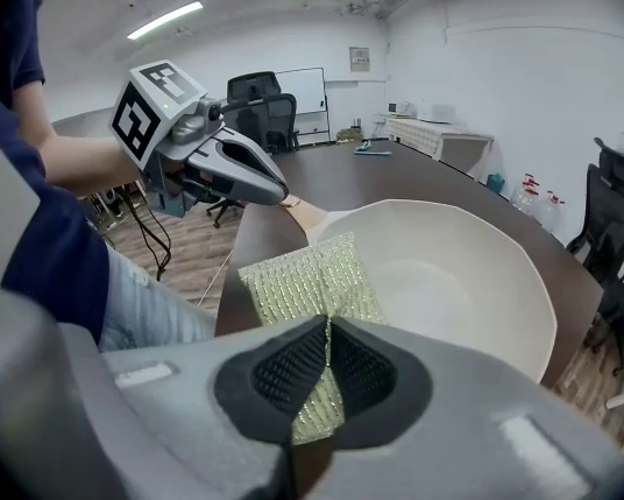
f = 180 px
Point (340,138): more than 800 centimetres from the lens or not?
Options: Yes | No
No
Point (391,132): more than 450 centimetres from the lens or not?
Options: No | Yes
No
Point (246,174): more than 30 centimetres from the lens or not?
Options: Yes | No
No
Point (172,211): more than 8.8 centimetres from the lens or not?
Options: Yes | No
Yes
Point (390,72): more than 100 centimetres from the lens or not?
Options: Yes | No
Yes
